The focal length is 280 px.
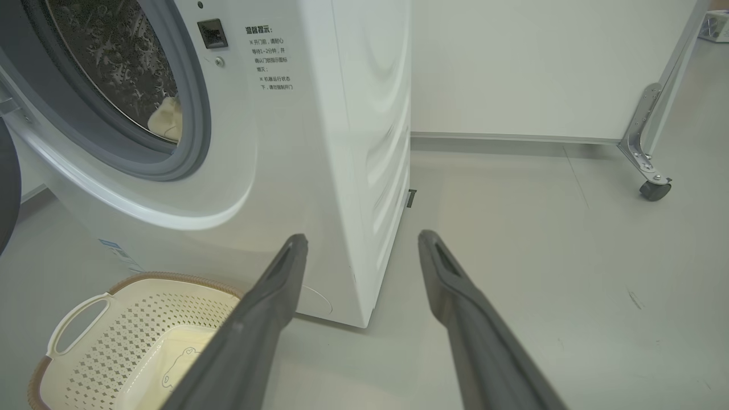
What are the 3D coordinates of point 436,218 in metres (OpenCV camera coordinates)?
(0.174, 0.035, 0.671)

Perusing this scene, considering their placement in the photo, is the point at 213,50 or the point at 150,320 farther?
the point at 150,320

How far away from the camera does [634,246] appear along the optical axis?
0.560 m

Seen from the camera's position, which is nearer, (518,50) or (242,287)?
(242,287)

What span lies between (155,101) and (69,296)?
1.736 feet

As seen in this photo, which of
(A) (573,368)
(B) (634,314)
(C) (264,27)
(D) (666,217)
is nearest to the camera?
(C) (264,27)

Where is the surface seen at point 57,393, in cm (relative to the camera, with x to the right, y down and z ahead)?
(-43.1, 26.6, 36.6)

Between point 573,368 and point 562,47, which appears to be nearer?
point 573,368

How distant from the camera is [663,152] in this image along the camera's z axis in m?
0.761

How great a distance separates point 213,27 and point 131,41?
0.405 metres

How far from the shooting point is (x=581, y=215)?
0.635 m

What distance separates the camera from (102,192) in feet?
1.455

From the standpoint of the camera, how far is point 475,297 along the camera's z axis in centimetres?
7.4

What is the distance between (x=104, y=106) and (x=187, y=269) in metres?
0.302

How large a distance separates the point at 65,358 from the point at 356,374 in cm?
43.1

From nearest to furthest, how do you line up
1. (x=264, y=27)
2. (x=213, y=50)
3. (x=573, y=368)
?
1. (x=264, y=27)
2. (x=213, y=50)
3. (x=573, y=368)

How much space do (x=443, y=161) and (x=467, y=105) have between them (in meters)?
0.168

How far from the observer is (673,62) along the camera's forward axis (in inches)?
24.01

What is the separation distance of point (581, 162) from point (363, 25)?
78.2cm

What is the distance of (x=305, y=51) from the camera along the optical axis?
202mm

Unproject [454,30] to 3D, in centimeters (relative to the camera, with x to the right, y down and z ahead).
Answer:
(21.0, -40.3, 64.2)

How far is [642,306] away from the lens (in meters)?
0.472

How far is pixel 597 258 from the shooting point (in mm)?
552
